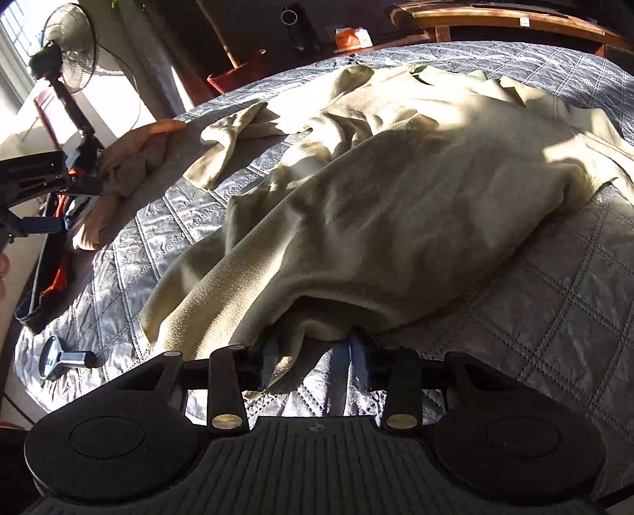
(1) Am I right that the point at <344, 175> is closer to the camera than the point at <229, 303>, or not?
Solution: No.
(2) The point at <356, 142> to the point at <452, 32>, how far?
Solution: 0.881 m.
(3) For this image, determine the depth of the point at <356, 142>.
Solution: 0.264 m.
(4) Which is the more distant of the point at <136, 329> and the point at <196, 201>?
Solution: The point at <196, 201>.
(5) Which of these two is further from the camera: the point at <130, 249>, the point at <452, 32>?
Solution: The point at <452, 32>.
